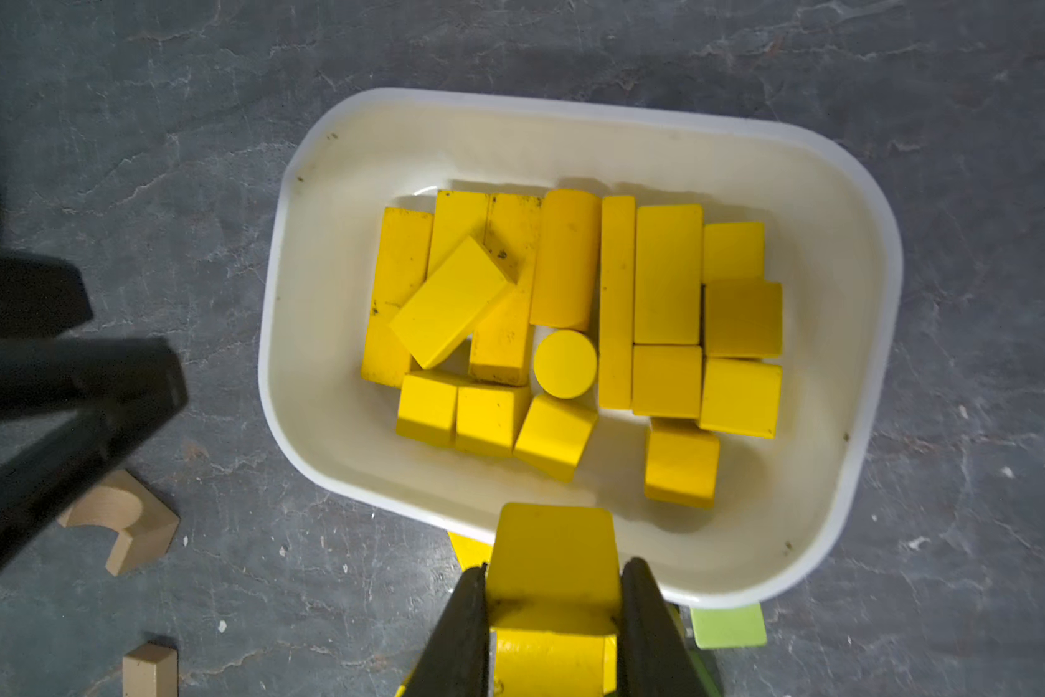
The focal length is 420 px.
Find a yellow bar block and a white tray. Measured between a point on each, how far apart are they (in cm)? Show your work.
Yellow bar block: at (568, 247), depth ~ 19.8 cm
White tray: at (394, 146), depth ~ 20.5 cm
Offset across the image ~ 9.7 cm
Depth offset = 20.5 - 19.8 = 0.7 cm
Total distance = sqrt(offset across the image**2 + depth offset**2) = sqrt(9.7**2 + 0.7**2) = 9.7 cm
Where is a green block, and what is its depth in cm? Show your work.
Location: (726, 629)
Edges: (693, 629), (764, 624)
Apparent size = sqrt((764 - 693)**2 + (629 - 624)**2) = 71 px
Real size ~ 3.0 cm
Distance from the camera = focal length * real size / apparent size = 420 * 3.0 / 71 = 17.7 cm
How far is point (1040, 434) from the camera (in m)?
0.185
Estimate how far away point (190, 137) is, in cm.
28.1
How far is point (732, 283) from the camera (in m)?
0.182
